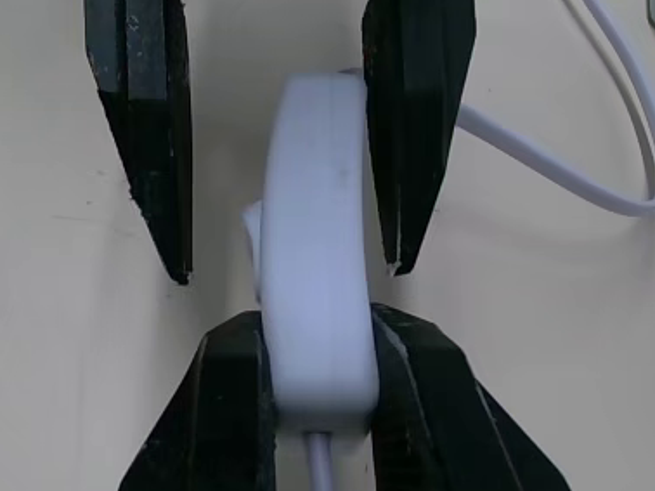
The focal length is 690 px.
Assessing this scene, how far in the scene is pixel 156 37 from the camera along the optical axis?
10.9cm

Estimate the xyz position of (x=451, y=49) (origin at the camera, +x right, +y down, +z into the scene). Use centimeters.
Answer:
(2.0, -3.2, 11.5)

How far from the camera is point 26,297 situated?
0.163 m

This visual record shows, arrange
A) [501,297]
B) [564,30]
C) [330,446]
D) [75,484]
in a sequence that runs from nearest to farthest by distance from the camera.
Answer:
1. [330,446]
2. [75,484]
3. [501,297]
4. [564,30]

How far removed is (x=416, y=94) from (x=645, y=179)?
0.148 m

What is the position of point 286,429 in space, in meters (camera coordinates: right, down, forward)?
(-0.005, 0.022, 0.081)

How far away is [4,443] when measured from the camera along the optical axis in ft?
0.477

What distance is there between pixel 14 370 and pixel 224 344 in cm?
9.9

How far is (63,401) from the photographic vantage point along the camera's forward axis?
0.153 metres

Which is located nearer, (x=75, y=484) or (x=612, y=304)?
(x=75, y=484)

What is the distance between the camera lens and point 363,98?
101mm

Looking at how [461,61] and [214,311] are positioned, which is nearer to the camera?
[461,61]

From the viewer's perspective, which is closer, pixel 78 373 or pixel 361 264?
pixel 361 264

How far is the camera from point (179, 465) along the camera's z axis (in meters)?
0.065

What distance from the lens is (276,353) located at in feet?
0.264

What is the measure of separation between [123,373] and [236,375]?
0.316 ft

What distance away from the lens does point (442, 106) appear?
0.113 metres

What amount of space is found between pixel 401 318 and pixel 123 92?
0.056m

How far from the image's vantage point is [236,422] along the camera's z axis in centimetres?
6.8

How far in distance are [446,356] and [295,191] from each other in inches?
1.16

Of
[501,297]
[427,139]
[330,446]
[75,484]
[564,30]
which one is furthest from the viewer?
[564,30]

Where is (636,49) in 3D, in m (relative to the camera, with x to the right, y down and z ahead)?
(0.112, -0.072, 0.266)

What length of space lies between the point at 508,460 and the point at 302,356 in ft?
0.082
